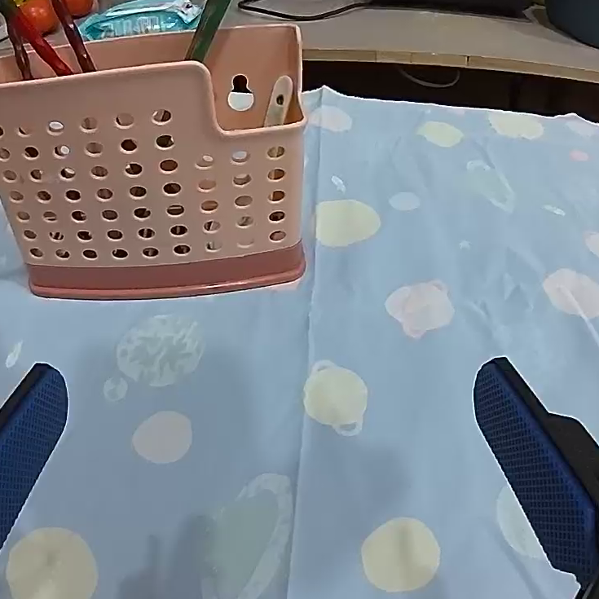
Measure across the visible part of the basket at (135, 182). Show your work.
True size ≈ 15.8 cm
Edge pixels: (130, 36), (152, 297)
Apparent size = √((152 - 130)² + (297 - 36)²) = 262 px
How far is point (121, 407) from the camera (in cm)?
24.5
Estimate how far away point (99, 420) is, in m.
0.239
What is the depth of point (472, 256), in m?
0.320
